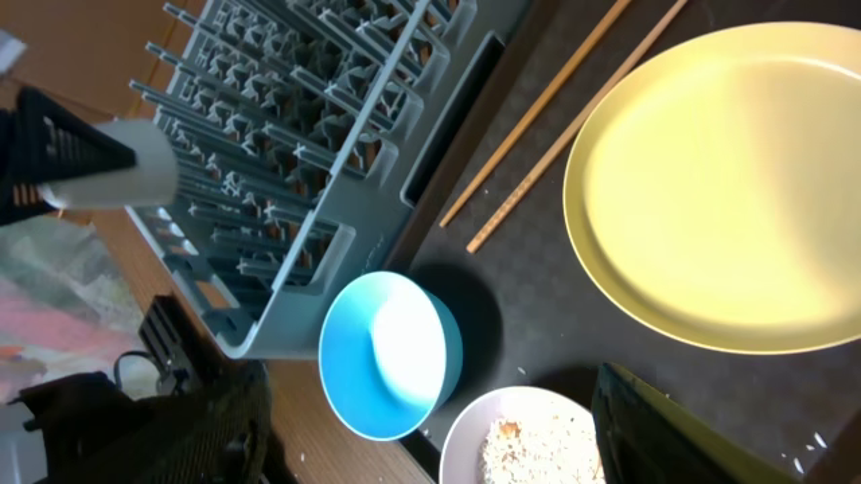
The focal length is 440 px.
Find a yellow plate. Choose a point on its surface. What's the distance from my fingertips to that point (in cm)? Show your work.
Where the fingertips would meet: at (425, 400), depth ≈ 9.5 cm
Yellow plate: at (713, 175), depth ≈ 26.1 cm
Forward = object depth - fingertip depth = 26.1 - 9.5 = 16.6 cm
Right of the fingertips ≈ 17.3 cm
Down from the fingertips ≈ -7.4 cm
Straight-line distance = √(forward² + right² + down²) = √(16.6² + 17.3² + (-7.4)²) = 25.1 cm
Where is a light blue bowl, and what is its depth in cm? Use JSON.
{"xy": [390, 338], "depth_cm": 36.6}
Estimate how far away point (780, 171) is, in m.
0.243
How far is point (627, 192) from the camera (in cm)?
28.6
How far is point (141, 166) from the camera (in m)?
0.369
